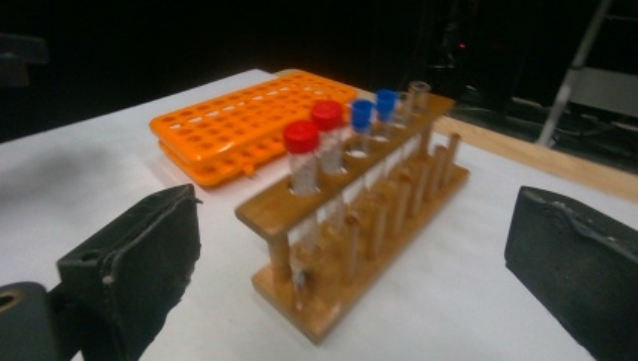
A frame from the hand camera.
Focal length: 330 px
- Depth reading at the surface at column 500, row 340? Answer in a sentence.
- The surface at column 500, row 340 sits about 21.4 centimetres away.
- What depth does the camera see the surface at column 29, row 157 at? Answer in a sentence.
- I'd say 41.6 centimetres.
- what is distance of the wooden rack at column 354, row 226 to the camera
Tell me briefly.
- Roughly 20.4 centimetres from the viewpoint.
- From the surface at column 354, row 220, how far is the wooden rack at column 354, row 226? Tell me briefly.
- Just about 0.4 centimetres.
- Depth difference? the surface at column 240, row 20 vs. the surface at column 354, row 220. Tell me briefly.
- Looks like 106.1 centimetres.
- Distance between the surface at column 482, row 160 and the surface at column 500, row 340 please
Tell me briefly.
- Approximately 22.9 centimetres.
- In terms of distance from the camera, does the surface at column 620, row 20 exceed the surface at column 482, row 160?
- Yes.
